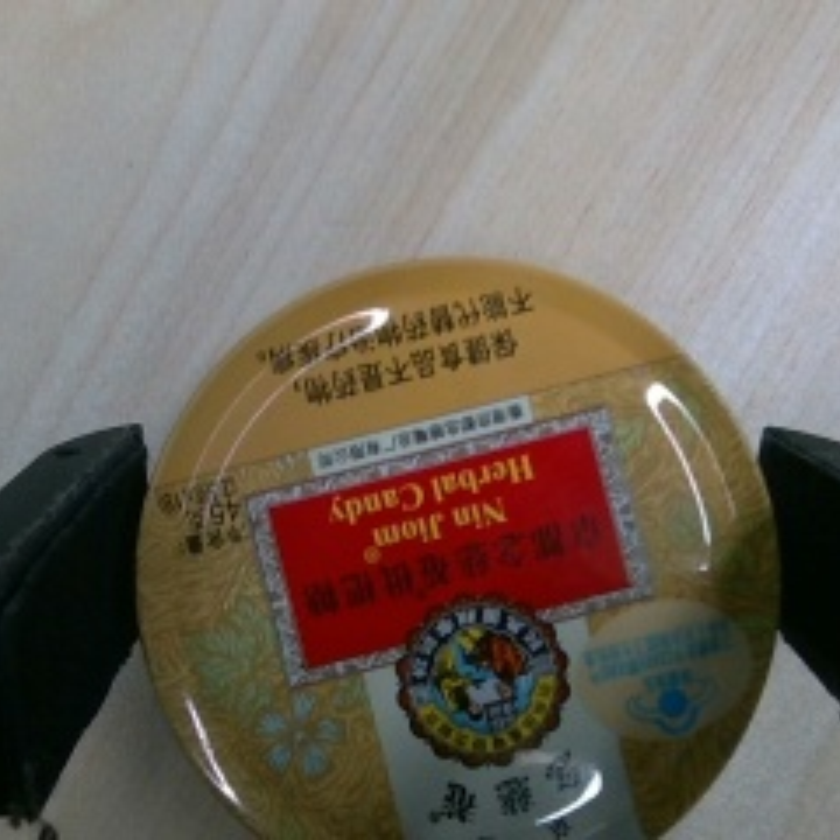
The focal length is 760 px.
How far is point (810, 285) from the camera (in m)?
0.108
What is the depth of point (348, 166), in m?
0.109
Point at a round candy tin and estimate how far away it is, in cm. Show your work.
Pixel: (460, 551)
Opposite edges: (141, 549), (775, 549)
Size in the image = 775 - 141 = 634 px
True size ≈ 6.9 cm
Distance = focal length * true size / size in the image = 760 * 6.9 / 634 = 8.3 cm
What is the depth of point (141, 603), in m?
0.082
